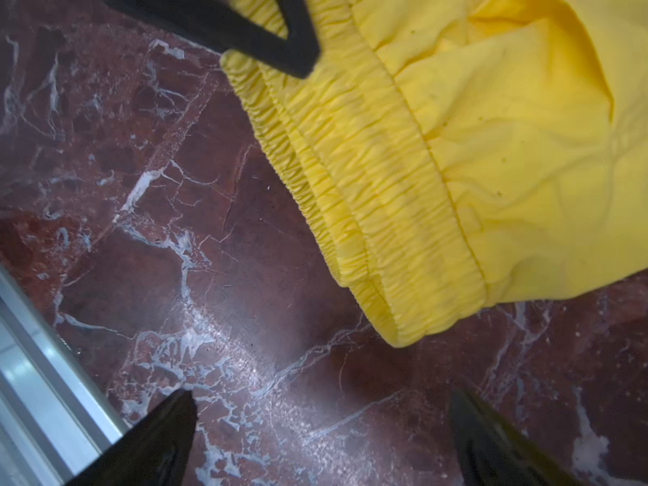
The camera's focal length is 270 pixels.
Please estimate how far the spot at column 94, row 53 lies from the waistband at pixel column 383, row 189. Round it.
0.29 meters
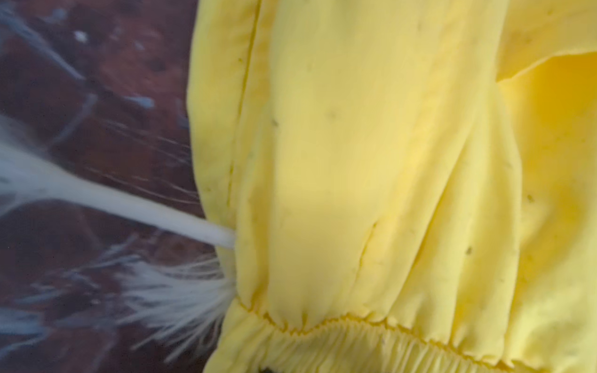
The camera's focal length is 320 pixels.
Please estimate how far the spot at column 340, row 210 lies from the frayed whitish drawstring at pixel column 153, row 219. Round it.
0.06 meters
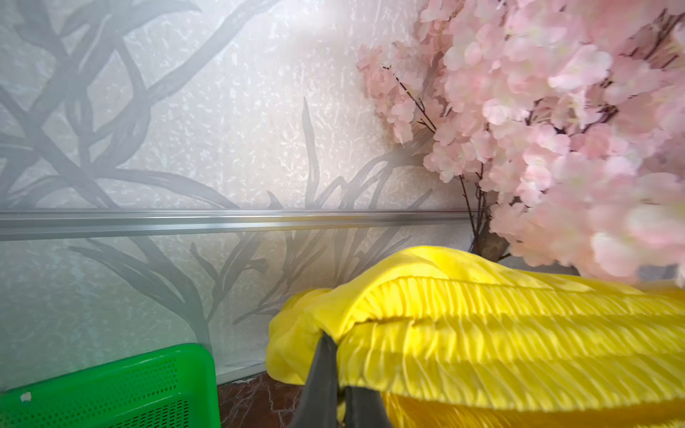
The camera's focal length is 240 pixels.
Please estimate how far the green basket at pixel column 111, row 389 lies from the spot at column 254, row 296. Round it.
0.28 meters
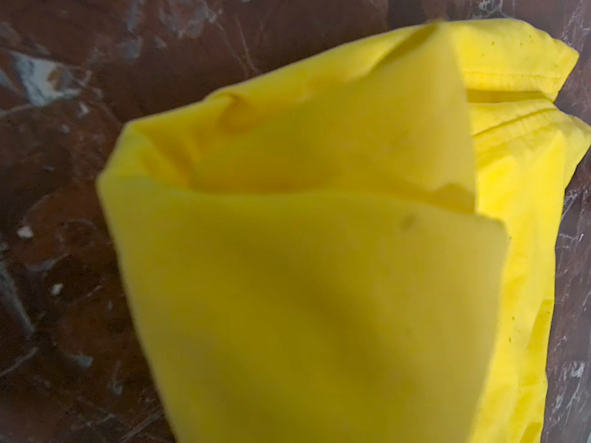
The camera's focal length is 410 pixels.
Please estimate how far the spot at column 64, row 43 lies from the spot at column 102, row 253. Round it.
0.05 meters
